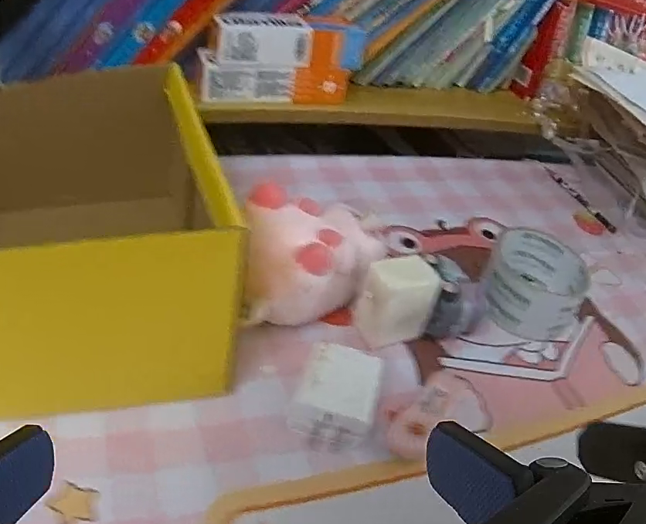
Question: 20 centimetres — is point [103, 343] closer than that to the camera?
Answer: no

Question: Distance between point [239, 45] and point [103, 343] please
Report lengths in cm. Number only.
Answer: 34.1

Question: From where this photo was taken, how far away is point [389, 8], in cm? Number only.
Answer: 58.8

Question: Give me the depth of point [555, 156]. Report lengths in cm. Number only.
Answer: 76.4

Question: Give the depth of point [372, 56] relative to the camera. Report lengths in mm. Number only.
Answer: 609

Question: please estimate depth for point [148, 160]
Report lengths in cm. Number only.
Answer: 43.8

